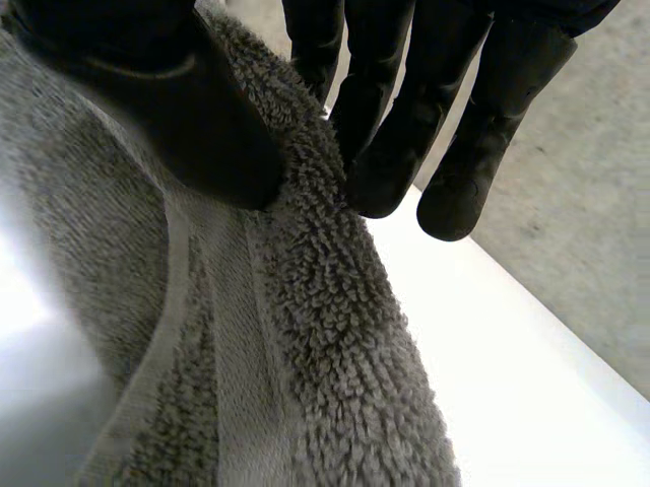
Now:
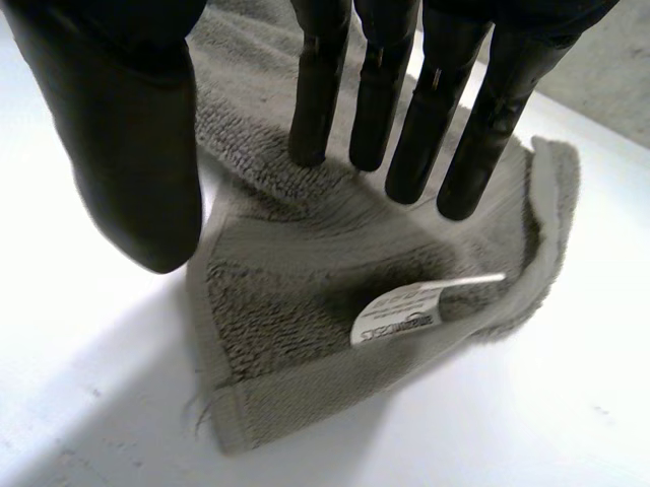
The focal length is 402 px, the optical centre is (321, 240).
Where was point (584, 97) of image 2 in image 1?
[606, 340]
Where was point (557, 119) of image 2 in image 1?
[577, 362]
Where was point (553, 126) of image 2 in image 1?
[573, 373]
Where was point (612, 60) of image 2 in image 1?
[644, 313]
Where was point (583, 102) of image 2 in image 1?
[604, 345]
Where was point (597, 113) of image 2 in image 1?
[619, 362]
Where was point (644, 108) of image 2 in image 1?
out of view
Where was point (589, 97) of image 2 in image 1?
[612, 342]
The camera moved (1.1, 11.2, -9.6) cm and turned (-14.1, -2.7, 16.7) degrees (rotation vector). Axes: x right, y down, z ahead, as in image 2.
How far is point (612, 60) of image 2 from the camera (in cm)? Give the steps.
Same point in image 1: (644, 313)
Lens distortion: small
With the camera's turn undone = (644, 313) rotated by (14.1, 2.7, -16.7) degrees = (675, 112)
Parallax in x = 675 - 612 = 63 px
Pixels from centre = 675 - 321 = 354 px
Depth = (focal length * move right - pixels from centre * move ahead) / parallax = (402 * 1.1 - 354 * (-9.6)) / 63 = (442.2 - (-3398.4)) / 63 = 3840.6 / 63 = 61.0 cm
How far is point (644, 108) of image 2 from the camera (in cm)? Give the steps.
Same point in image 1: out of view, so can't triangulate
Estimated depth ≈ 62.1 cm
